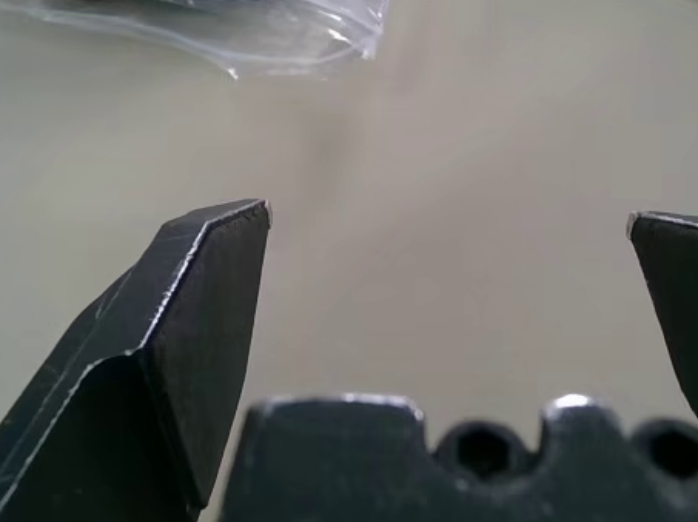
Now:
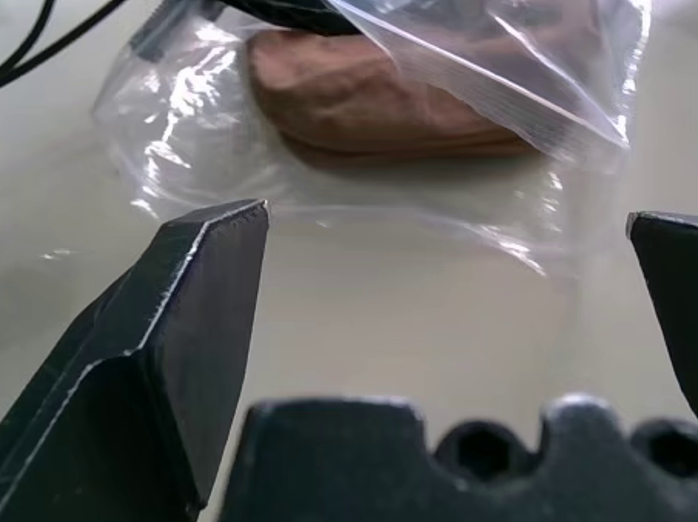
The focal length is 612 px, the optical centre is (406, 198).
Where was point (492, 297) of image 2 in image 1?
[249, 123]
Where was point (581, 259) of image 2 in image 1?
[330, 84]
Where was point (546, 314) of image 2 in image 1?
[296, 130]
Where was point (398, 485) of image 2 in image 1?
on the gripper
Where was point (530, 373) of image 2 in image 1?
[279, 175]
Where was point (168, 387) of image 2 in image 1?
on the gripper
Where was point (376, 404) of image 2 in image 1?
on the gripper
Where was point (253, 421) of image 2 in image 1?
on the gripper
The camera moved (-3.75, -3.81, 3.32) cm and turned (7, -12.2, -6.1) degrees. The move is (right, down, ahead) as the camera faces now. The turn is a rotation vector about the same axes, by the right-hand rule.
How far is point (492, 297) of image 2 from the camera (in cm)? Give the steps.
In image 1: (249, 123)
Lens distortion: small
Without the rotation = (249, 123) rotated by (-7, 12.2, 6.1) degrees = (388, 191)
Disparity in y = 191 - 297 = -106 px
Pixels from centre = 191 - 198 = -7 px
Depth = (focal length * move down - pixels from centre * move ahead) / disparity = (612 * (-3.81) - (-7) * 3.32) / (-106) = (-2331.72 - (-23.24)) / (-106) = -2308.48 / (-106) = 21.8 cm
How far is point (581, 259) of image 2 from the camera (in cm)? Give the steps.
In image 1: (330, 84)
Lens distortion: small
Without the rotation = (330, 84) rotated by (-7, 12.2, 6.1) degrees = (469, 160)
Disparity in x = 469 - 581 = -112 px
Pixels from centre = 469 - 406 = 63 px
Depth = (focal length * move right - pixels from centre * move ahead) / disparity = (612 * (-3.75) - 63 * 3.32) / (-112) = (-2295 - 209.16) / (-112) = -2504.16 / (-112) = 22.4 cm
